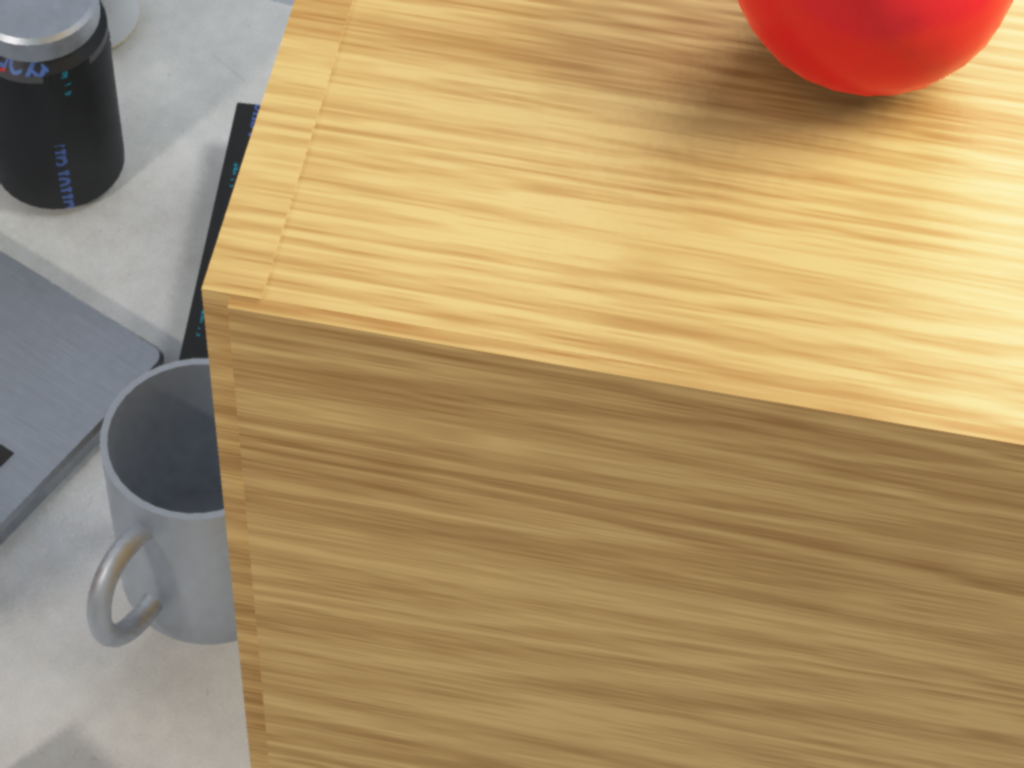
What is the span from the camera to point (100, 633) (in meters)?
1.133

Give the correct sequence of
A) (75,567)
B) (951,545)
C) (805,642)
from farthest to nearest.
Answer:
(75,567), (805,642), (951,545)

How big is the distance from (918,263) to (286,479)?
16.1 centimetres

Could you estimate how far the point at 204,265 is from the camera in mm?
1262

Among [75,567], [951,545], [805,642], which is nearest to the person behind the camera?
[951,545]

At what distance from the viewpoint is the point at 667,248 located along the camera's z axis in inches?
25.01

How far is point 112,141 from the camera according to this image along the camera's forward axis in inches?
51.42

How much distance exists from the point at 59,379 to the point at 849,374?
695mm

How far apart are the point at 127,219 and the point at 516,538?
681 millimetres

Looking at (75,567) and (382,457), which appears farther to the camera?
(75,567)

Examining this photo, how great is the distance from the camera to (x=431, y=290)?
2.055 feet

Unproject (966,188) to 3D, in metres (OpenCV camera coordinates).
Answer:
(0.106, -0.046, 0.648)

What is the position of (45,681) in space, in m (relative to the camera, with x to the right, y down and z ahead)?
(-0.197, 0.126, 1.178)

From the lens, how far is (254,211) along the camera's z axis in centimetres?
63.7

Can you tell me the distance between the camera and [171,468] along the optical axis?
1209 millimetres

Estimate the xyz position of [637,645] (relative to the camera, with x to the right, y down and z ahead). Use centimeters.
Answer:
(3.2, 6.6, 70.8)

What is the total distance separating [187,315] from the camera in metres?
1.291

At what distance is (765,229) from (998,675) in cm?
13.2

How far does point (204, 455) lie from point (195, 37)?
0.274 metres

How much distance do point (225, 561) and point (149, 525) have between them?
0.122 feet

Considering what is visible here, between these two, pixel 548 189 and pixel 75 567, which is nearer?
pixel 548 189

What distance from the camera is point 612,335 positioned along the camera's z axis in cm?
62.1

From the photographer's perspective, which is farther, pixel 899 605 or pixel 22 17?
pixel 22 17
